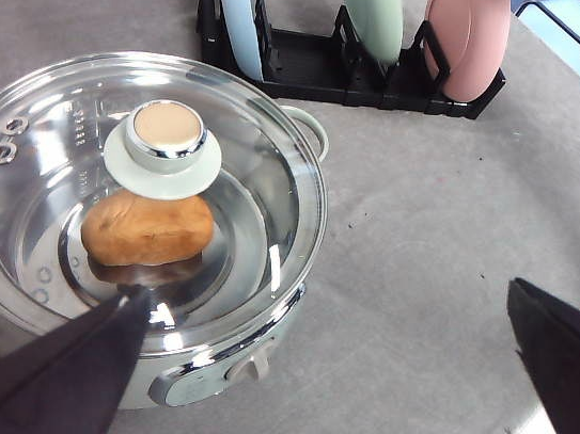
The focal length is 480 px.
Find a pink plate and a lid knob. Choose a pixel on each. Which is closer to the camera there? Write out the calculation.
Pink plate: at (467, 23), depth ≈ 59.6 cm
Lid knob: at (165, 130), depth ≈ 29.3 cm
Compare the depths: 29.3 < 59.6
Closer to the camera: lid knob
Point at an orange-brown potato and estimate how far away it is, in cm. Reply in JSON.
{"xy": [147, 227], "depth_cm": 35.6}
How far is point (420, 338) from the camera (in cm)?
48.6
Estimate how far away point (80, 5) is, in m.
0.602
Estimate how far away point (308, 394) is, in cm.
41.9
